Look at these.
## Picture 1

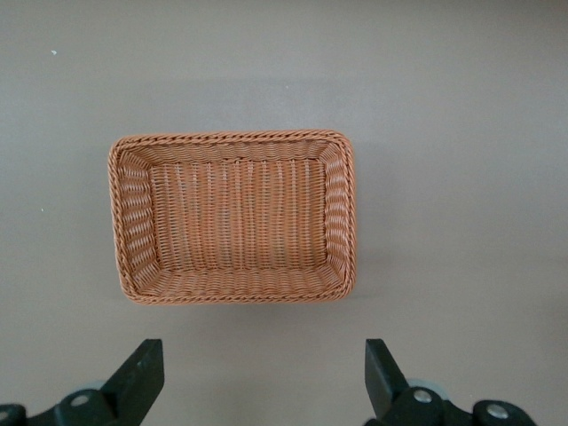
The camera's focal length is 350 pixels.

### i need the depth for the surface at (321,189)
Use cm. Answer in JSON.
{"result_cm": 54.6}

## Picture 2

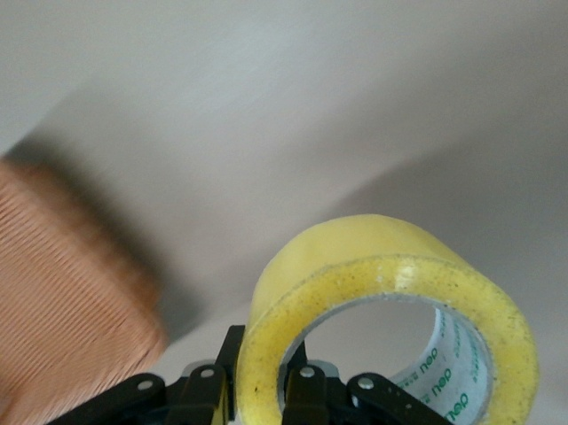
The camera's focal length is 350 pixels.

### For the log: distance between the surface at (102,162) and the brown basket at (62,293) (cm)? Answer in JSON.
{"result_cm": 16.3}

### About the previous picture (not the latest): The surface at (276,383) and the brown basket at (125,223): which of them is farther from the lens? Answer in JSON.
{"result": "surface at (276,383)"}

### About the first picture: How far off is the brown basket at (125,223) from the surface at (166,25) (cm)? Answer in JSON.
{"result_cm": 30.4}

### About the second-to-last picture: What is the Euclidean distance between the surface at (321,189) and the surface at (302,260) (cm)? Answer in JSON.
{"result_cm": 11.9}

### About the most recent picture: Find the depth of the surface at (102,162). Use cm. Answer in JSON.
{"result_cm": 30.3}

